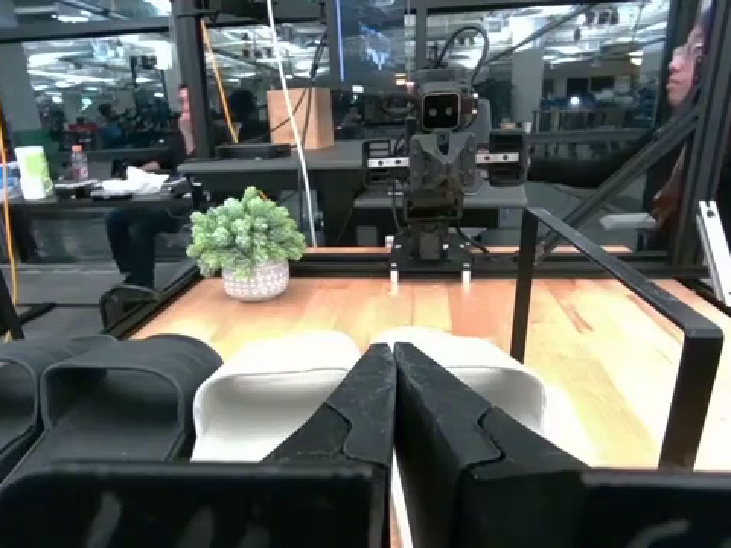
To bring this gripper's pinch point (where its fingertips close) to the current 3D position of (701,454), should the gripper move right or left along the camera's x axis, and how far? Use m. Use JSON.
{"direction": "right", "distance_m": 0.241}

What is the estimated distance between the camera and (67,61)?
131.25 inches

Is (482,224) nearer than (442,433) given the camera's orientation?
No

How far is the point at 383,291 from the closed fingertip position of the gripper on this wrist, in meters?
0.611

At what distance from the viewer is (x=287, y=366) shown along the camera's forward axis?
1.123ft

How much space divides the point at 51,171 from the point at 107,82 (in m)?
1.380

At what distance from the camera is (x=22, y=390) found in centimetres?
32.0

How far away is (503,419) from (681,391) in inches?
5.40

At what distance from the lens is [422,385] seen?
0.267ft

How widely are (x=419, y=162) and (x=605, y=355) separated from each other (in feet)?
0.957

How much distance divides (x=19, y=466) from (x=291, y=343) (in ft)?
0.620

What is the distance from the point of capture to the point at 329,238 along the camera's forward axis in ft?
3.649

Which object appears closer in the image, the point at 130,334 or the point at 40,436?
the point at 40,436

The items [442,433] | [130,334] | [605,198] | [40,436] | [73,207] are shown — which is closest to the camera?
[442,433]

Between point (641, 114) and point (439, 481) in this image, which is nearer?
point (439, 481)

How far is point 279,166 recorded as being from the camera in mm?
1091

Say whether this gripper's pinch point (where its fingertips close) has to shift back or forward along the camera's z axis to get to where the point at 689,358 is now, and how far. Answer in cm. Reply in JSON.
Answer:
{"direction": "forward", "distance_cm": 5.5}

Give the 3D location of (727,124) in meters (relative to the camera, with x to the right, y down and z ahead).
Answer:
(0.468, -0.194, 0.652)

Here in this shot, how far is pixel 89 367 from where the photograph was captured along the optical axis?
11.62 inches

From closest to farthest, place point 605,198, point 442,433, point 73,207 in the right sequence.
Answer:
point 442,433 < point 605,198 < point 73,207

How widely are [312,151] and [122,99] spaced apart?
2.766 m

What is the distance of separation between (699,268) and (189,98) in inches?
42.40

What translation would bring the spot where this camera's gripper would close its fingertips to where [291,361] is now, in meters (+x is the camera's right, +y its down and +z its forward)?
(-0.059, 0.043, 0.242)

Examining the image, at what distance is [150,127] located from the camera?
343.2cm

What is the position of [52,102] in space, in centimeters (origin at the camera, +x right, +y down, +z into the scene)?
(-220.8, -120.8, 337.7)

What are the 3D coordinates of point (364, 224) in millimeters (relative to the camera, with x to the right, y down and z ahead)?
(-3, -107, 1079)

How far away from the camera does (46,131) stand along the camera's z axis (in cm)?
339.8
